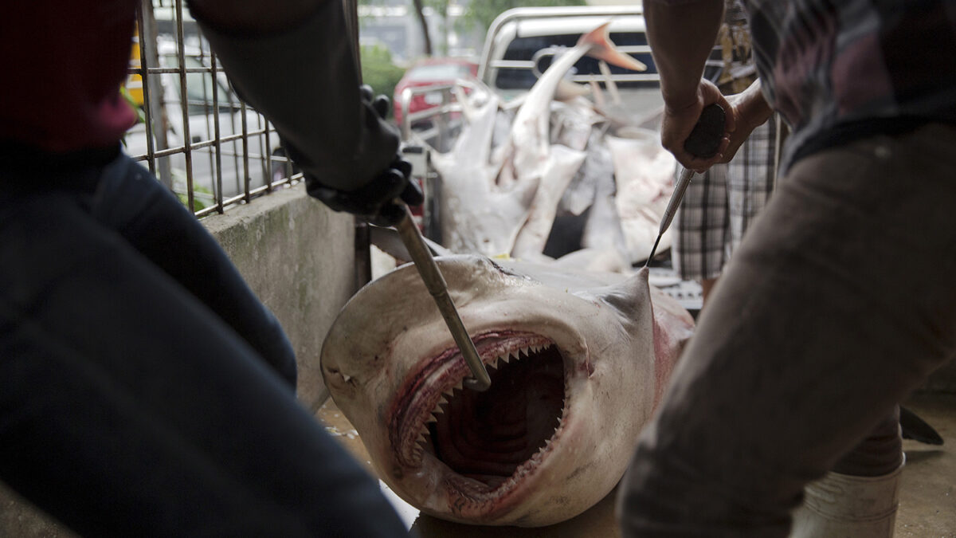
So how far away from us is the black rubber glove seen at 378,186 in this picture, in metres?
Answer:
1.54 m.
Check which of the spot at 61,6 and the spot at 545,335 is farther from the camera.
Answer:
The spot at 545,335.
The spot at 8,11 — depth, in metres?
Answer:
1.28 m.
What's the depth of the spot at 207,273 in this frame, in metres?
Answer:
1.60 m.
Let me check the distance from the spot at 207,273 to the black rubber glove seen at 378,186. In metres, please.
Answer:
0.28 m.
